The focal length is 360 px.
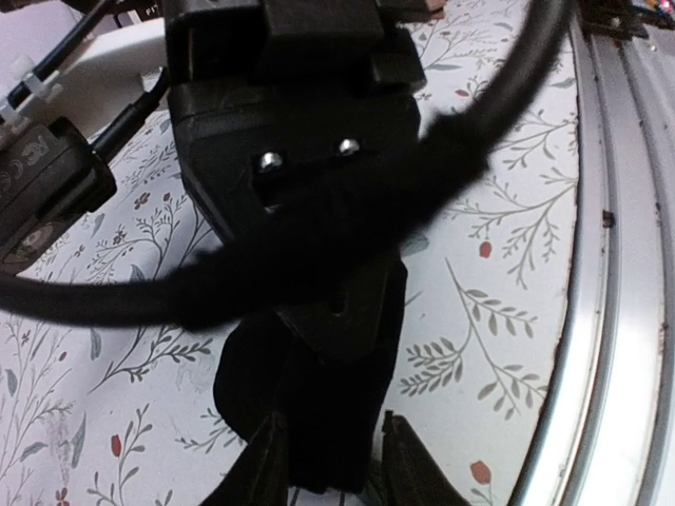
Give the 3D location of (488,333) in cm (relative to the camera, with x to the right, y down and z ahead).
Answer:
(5.6, 3.1, 12.0)

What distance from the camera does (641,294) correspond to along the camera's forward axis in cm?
10.6

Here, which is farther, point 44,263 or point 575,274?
point 44,263

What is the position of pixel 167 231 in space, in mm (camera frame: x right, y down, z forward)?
(-106, -11, 212)

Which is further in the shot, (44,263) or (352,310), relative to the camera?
(44,263)

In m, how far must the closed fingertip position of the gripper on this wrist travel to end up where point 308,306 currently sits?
0.037

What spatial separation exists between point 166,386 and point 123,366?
0.034 m

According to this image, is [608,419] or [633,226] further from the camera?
[633,226]

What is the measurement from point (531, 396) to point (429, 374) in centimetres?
3.7

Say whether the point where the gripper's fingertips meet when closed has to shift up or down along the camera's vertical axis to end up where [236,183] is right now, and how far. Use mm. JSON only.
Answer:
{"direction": "up", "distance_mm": 66}

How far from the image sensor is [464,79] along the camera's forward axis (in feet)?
0.731

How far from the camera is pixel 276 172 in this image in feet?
0.277

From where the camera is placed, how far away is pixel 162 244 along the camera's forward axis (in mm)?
205

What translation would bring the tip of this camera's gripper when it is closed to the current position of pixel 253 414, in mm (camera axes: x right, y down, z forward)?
(-31, 11, 31)

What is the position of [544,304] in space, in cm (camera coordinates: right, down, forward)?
(8.0, 2.1, 11.9)

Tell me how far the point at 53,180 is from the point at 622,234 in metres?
0.205

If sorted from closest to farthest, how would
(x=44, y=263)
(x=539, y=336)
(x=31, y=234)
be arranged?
1. (x=31, y=234)
2. (x=539, y=336)
3. (x=44, y=263)

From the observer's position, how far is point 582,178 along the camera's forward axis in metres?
0.147

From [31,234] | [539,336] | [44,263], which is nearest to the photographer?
[31,234]

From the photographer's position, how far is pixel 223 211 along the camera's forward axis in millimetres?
79

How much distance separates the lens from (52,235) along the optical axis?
8.8cm

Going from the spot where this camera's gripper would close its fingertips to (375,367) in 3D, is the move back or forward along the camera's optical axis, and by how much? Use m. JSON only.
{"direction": "forward", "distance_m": 0.021}

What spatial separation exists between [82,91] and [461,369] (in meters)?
0.149

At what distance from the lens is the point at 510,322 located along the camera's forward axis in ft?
0.393

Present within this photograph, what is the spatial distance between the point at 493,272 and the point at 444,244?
2.5 centimetres

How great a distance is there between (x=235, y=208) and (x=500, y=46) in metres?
0.278

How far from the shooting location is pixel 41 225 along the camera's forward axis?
0.076m
